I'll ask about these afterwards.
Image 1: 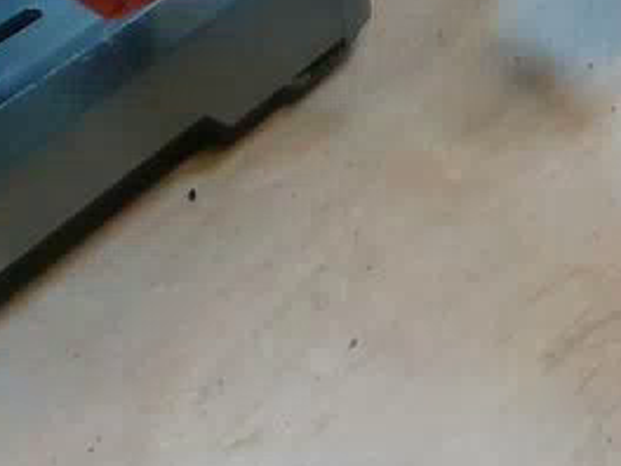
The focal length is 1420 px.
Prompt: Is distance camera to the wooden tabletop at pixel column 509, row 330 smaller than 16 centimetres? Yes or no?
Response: No

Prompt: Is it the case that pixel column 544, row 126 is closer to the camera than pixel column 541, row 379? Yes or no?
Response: No

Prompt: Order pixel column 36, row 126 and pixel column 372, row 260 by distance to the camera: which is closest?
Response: Pixel column 36, row 126

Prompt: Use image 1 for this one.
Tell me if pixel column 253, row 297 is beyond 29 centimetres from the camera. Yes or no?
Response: Yes

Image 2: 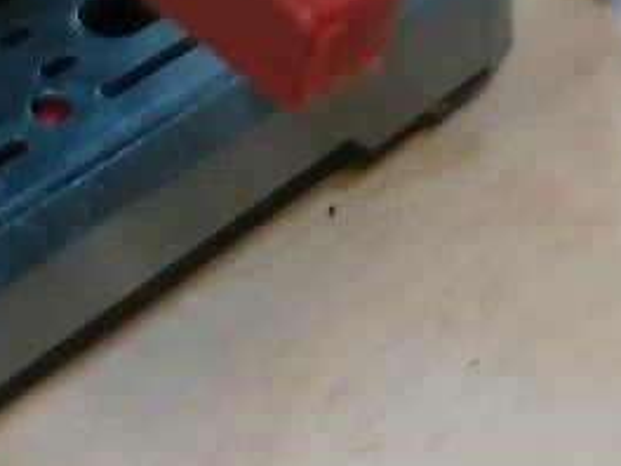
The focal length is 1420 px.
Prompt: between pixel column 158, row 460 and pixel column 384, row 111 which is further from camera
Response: Pixel column 384, row 111

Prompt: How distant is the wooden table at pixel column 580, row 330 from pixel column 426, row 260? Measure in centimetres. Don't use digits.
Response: Five centimetres

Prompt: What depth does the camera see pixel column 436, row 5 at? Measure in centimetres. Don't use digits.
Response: Forty-one centimetres

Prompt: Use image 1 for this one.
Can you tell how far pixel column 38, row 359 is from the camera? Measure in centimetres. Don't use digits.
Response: Thirty-five centimetres

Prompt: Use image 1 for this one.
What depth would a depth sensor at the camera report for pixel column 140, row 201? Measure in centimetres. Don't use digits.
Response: Thirty-nine centimetres

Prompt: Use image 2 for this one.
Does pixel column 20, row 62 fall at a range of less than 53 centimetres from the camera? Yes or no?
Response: Yes

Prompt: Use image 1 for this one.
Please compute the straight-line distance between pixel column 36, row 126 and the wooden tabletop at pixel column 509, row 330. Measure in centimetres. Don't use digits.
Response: Thirteen centimetres

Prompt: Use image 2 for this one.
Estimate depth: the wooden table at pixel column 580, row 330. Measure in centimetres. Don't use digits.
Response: Forty centimetres

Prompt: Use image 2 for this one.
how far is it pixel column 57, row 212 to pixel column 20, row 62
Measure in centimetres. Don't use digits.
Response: Five centimetres

